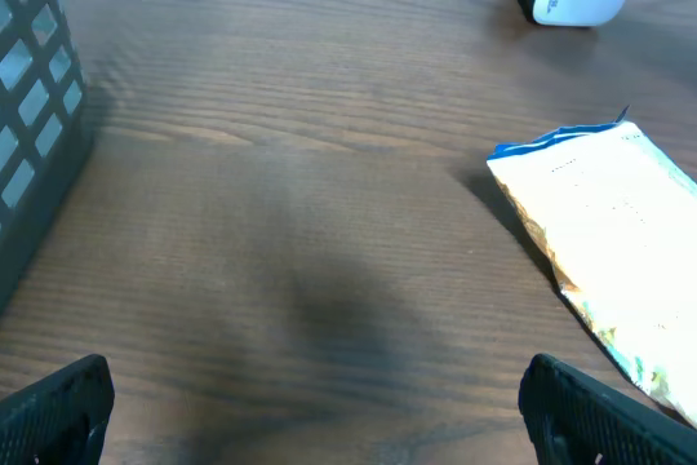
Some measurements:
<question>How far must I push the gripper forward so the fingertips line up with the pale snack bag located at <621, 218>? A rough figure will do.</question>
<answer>6 in more.</answer>
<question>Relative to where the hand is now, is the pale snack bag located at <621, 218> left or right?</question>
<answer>Right, no doubt.</answer>
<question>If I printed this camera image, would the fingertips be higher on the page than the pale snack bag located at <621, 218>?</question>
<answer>No.</answer>
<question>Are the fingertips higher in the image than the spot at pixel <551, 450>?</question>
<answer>Yes.</answer>
